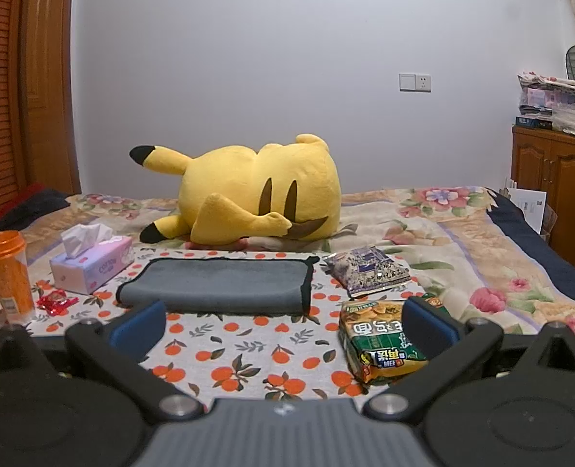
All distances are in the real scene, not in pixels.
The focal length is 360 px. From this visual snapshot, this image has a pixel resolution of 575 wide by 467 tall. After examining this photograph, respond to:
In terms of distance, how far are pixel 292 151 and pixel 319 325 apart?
0.468 m

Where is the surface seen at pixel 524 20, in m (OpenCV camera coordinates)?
(1.377, -1.210, 1.450)

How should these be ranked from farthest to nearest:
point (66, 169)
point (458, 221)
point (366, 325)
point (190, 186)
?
point (66, 169) → point (458, 221) → point (190, 186) → point (366, 325)

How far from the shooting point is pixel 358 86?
1.721 metres

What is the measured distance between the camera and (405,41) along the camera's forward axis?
1.612m

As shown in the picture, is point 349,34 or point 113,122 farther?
point 113,122

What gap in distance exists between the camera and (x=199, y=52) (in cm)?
172.9

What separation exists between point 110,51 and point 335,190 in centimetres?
179.1

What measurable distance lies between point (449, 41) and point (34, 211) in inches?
79.95

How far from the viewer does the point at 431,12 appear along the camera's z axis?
1.536 meters

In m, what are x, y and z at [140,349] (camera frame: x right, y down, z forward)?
(-0.047, 0.038, 0.105)

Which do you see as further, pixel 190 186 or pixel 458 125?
pixel 458 125

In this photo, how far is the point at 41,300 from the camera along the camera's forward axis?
507mm

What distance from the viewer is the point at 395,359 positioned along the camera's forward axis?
35.7 centimetres

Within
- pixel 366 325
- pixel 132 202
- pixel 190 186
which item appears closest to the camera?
pixel 366 325

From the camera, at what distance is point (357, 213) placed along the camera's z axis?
1.008 metres

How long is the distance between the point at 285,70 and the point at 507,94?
4.107 ft

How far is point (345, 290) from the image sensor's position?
1.902ft

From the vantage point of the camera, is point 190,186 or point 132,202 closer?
point 190,186

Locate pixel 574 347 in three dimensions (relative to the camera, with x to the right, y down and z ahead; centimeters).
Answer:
(7.2, 3.0, 6.5)

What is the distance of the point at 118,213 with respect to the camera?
41.58 inches

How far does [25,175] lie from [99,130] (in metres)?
1.093

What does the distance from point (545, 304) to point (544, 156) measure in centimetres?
129.2
